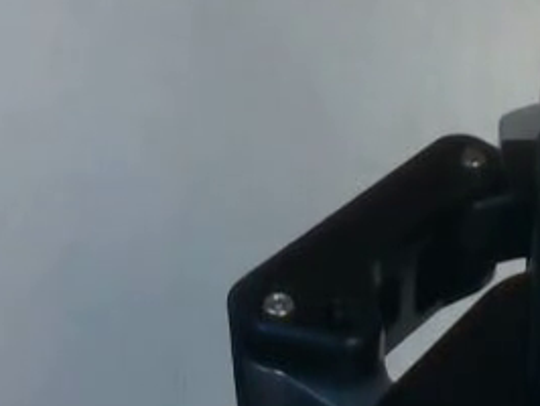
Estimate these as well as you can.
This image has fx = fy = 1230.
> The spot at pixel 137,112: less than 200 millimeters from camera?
nope
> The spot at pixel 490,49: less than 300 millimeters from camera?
nope
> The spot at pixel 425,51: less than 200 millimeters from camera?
nope
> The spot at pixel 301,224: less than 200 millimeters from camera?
nope
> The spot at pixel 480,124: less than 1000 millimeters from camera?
yep
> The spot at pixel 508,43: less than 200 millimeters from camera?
nope
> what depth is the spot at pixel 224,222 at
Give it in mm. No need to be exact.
467 millimeters
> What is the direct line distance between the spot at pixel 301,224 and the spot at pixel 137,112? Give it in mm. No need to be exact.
72 millimeters
